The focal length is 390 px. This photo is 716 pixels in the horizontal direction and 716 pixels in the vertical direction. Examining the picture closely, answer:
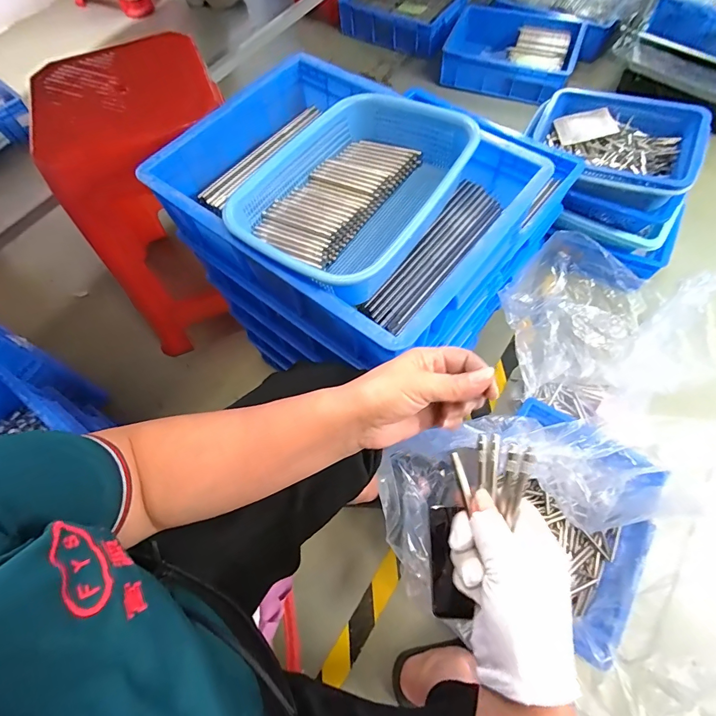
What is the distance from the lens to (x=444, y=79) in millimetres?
1304

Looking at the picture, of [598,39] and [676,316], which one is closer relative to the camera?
[676,316]

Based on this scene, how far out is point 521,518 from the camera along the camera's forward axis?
28.8 cm

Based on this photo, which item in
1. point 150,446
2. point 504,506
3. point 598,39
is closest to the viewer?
point 504,506

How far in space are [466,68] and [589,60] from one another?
44.6 cm

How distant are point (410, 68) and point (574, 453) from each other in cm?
144.3

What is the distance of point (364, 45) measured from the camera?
4.791 ft

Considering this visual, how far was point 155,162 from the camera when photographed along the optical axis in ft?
1.557

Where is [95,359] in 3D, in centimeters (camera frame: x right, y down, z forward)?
(-70.8, 0.5, 105.0)

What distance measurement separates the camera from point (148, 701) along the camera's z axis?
19.3 centimetres

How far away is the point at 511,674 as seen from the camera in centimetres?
22.9

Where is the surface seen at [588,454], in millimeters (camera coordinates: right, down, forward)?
(304, 128, 512)

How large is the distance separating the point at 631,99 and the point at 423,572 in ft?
3.481

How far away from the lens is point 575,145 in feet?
2.735

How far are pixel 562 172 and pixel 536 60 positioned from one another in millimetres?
884

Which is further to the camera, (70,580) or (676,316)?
(676,316)

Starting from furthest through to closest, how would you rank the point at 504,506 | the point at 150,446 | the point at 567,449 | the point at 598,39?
1. the point at 598,39
2. the point at 567,449
3. the point at 150,446
4. the point at 504,506

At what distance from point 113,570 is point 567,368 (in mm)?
848

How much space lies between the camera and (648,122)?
0.834 m

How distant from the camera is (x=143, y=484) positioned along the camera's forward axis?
31.4cm

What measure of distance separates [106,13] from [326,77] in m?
1.824

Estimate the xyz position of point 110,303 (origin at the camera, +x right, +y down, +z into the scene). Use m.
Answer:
(-0.645, -0.143, 1.012)

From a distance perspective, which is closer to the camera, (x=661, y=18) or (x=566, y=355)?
(x=566, y=355)
